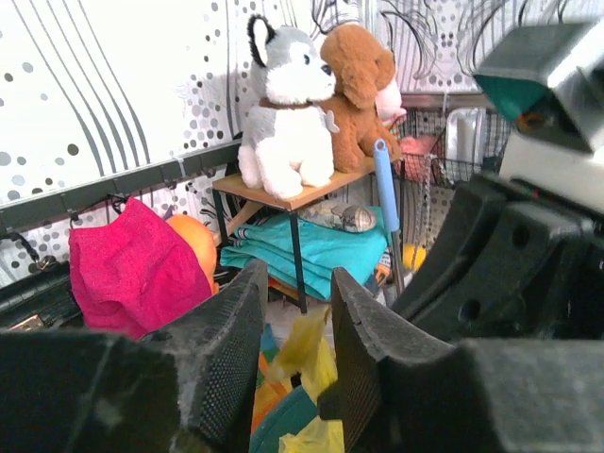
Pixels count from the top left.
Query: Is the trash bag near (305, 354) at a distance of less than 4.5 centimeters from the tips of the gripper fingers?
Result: yes
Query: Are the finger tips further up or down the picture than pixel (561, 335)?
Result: up
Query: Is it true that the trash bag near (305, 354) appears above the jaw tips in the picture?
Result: no
